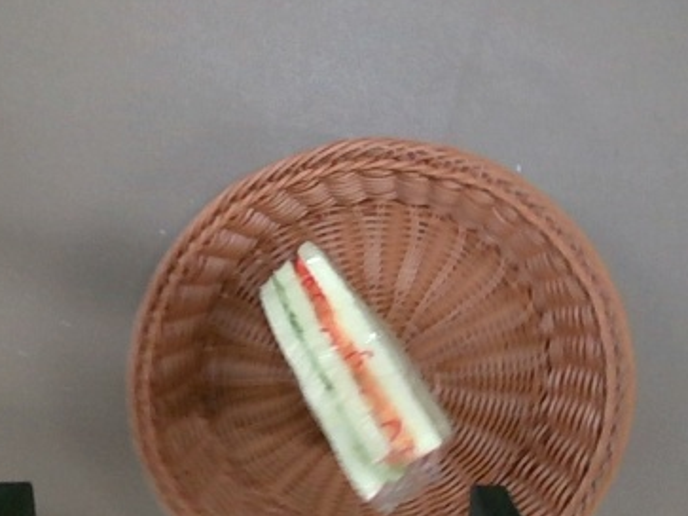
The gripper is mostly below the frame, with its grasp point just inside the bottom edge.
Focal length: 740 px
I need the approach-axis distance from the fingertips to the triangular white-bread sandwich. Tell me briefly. 19.5 cm.
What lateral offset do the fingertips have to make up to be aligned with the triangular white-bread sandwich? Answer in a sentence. It comes to 4.7 cm to the right.
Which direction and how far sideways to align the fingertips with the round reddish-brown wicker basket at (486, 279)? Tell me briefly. Should be 12.2 cm to the right.
